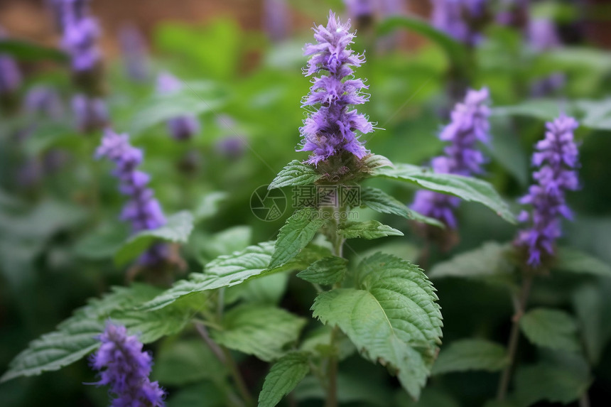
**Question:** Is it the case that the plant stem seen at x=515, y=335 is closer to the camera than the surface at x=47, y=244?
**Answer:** yes

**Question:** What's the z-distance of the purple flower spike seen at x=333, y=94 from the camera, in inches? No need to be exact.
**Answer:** 12 in

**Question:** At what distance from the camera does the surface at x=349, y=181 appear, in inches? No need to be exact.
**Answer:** 12 in

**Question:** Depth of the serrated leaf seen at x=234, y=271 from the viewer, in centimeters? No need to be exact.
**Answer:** 31 cm

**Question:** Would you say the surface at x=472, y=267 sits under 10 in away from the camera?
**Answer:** no

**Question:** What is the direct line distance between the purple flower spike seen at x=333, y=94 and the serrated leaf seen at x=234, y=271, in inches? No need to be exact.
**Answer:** 3 in

